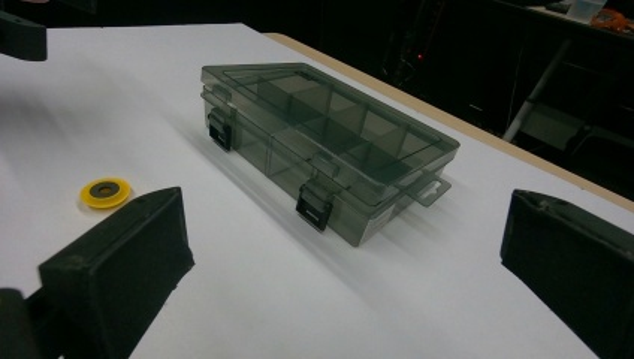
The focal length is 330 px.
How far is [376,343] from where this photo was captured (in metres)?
0.18

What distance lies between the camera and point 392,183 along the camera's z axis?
197mm

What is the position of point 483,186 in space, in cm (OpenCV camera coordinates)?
(16.5, 0.7, 31.9)

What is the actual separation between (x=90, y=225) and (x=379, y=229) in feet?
0.63

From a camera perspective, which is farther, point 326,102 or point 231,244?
point 326,102

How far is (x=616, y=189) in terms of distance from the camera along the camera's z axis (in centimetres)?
85.5

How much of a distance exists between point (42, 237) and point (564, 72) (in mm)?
1763

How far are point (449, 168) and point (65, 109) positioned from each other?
1.225 feet

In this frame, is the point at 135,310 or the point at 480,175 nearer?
the point at 135,310

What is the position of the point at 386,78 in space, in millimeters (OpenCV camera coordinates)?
(416, -595, 1925)

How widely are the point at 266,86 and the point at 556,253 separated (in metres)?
0.29

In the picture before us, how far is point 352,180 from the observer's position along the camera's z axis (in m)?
0.20

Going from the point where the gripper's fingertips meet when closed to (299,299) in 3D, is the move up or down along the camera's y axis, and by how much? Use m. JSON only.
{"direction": "down", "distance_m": 0.064}

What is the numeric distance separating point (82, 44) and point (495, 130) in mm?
1918

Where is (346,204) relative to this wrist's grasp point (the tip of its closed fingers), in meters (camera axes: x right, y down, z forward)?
(0.010, 0.010, 0.098)

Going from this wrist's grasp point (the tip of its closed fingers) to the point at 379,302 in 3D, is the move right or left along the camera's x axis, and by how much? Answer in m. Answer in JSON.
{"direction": "right", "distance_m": 0.029}

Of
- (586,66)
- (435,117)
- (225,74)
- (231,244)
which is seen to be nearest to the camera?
(231,244)

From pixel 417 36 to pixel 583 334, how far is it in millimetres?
2004

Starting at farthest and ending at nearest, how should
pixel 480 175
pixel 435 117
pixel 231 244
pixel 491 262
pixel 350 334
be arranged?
pixel 435 117 → pixel 480 175 → pixel 491 262 → pixel 231 244 → pixel 350 334

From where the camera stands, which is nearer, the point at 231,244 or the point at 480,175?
the point at 231,244

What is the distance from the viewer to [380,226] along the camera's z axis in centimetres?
23.9

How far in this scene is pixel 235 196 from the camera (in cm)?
24.6

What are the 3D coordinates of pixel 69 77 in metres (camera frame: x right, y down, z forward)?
(-0.263, -0.109, 0.343)

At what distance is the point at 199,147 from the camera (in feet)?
0.94

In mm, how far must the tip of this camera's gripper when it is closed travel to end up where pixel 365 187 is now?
88

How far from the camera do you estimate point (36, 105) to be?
0.960ft

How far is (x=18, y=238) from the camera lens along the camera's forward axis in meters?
0.19
